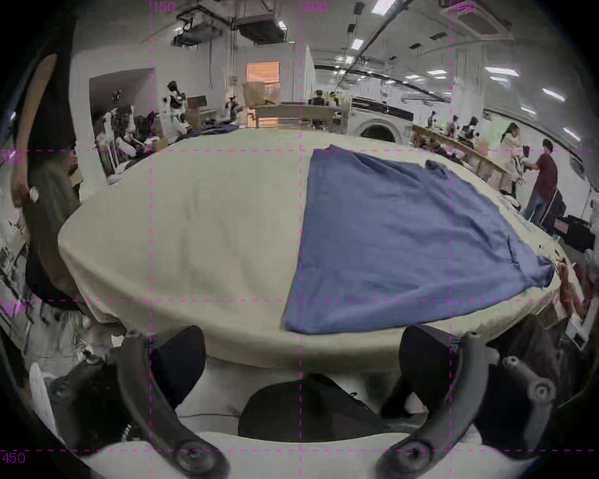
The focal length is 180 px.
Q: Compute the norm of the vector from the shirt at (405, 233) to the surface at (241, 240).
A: Approximately 0.22 m.
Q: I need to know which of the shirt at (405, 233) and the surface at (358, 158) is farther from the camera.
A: The surface at (358, 158), I'd say.
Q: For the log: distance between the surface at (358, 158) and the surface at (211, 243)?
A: Just about 0.40 m.
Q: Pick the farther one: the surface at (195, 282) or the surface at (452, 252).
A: The surface at (452, 252), it's more distant.
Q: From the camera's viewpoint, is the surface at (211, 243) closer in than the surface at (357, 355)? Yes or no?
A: No.
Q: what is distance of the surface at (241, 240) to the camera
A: Looks like 0.21 m.
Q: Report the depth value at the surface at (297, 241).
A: The camera is 0.21 m from the surface at (297, 241).
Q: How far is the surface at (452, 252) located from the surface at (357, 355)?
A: Straight line: 0.20 m.
